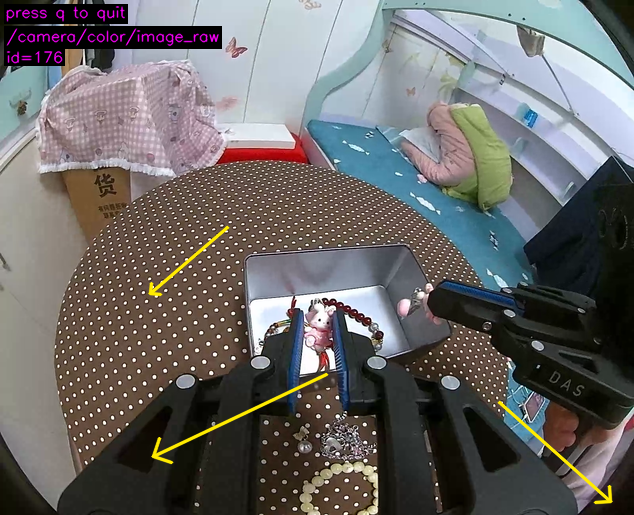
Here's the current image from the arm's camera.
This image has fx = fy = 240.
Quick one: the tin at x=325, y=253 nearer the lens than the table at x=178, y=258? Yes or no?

Yes

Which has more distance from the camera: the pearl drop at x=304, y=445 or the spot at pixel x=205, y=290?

The spot at pixel x=205, y=290

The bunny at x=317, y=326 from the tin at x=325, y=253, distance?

0.078 m

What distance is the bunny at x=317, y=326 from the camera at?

0.127 m

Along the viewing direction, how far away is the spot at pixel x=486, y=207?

1.170 m

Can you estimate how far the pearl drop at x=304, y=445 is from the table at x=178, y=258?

0.222 m

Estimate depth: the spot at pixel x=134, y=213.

0.260 m

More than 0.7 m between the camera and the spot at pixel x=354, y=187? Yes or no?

No

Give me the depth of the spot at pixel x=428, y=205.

1.049 m

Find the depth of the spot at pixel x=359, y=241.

0.322 m

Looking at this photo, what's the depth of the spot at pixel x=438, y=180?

1.184 m

